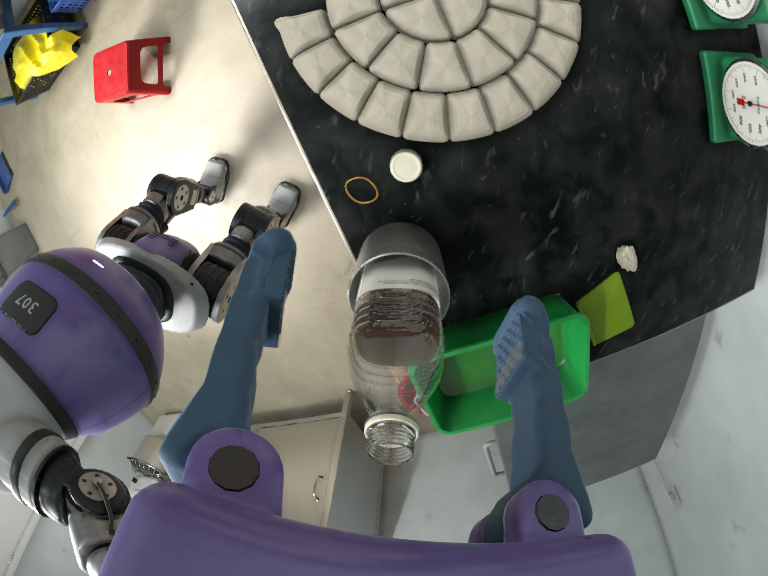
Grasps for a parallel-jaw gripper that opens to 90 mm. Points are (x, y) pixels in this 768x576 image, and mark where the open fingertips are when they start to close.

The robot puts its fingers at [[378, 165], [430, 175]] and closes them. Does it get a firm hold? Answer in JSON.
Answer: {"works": true}

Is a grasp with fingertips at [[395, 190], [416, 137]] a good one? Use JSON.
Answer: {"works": false, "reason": "blocked"}

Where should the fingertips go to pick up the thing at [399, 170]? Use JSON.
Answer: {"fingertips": [[381, 164], [430, 165]]}

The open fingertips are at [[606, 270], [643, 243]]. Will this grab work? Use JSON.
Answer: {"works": true}

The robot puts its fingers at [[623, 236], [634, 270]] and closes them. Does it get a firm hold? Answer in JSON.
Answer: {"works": true}

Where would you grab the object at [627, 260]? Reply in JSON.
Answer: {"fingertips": [[611, 264], [637, 249]]}

